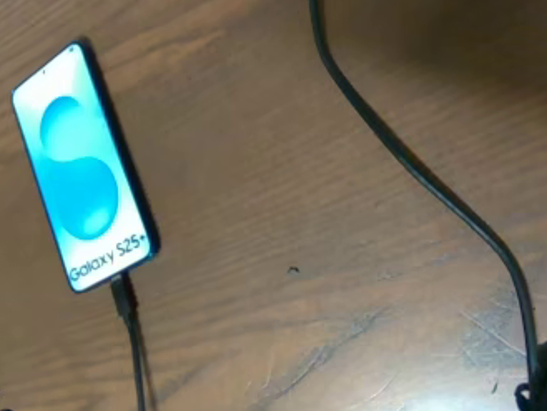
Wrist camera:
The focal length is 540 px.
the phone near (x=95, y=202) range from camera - 34.8 cm
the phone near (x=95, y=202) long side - 15.3 cm
